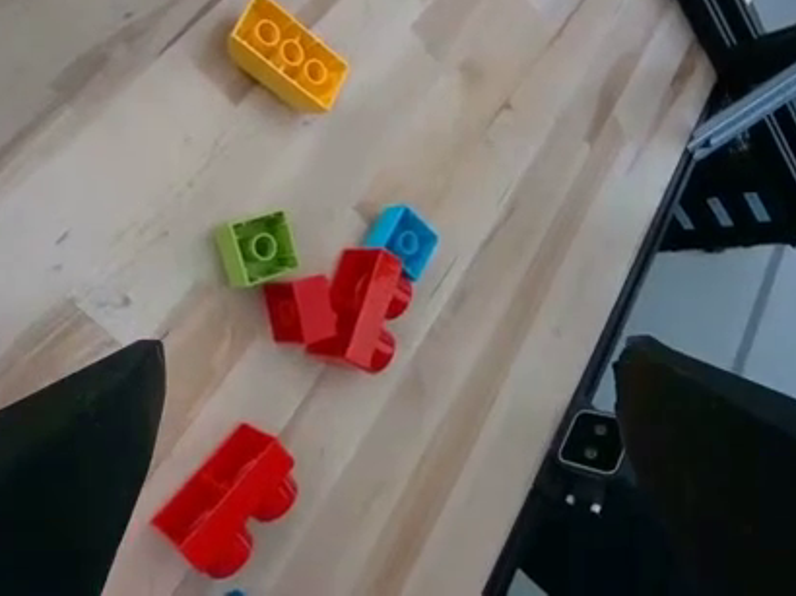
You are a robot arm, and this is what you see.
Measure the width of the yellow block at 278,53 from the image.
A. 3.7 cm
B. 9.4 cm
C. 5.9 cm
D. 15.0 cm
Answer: A
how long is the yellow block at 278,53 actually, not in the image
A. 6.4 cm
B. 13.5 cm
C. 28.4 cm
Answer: A
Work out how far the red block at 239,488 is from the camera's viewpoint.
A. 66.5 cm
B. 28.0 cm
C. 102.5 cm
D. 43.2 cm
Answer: B
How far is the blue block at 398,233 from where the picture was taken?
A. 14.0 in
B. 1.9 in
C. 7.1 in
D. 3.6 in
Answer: A
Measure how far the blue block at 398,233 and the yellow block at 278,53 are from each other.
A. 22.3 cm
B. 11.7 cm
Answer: B
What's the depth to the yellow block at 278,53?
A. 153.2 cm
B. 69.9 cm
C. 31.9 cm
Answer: C
